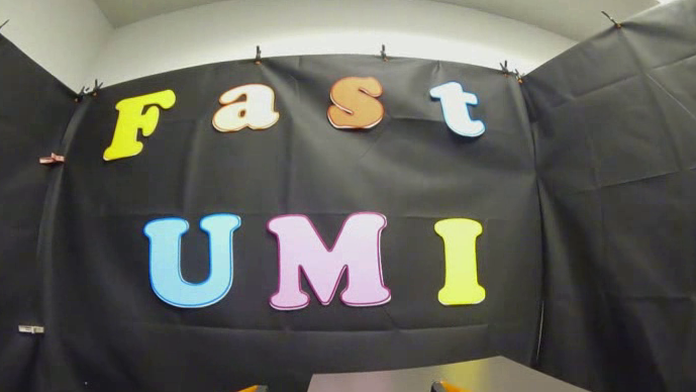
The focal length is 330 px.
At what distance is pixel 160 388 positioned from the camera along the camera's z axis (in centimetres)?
73.0

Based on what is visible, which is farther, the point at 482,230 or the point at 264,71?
the point at 264,71

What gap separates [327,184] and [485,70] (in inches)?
35.45

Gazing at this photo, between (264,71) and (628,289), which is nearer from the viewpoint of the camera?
(628,289)

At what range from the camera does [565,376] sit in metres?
0.736

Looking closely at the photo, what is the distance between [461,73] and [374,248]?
0.902 m

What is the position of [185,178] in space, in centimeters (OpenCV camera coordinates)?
(-51.7, -8.2, 97.7)

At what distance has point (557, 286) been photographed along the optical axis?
2.926ft

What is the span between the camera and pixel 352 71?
1.182 metres

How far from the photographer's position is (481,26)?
1387mm

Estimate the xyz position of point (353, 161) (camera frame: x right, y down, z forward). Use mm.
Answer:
(16, -129, 1054)

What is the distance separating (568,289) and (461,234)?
423 millimetres

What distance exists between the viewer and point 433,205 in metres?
1.024

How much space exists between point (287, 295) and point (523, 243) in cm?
78.6

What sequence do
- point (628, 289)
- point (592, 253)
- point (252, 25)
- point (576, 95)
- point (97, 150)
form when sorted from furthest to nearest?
1. point (252, 25)
2. point (97, 150)
3. point (576, 95)
4. point (592, 253)
5. point (628, 289)

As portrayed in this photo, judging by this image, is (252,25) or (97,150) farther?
(252,25)

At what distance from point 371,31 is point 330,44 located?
0.217 metres

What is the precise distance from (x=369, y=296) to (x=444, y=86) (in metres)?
0.921

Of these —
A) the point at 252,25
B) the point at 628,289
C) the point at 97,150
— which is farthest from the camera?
the point at 252,25

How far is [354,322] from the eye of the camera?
0.876 meters

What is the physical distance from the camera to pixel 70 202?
911 mm

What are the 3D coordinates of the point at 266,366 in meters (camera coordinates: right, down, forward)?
(-0.240, 0.544, 0.803)

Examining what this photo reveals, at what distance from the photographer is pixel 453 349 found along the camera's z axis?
0.869 metres
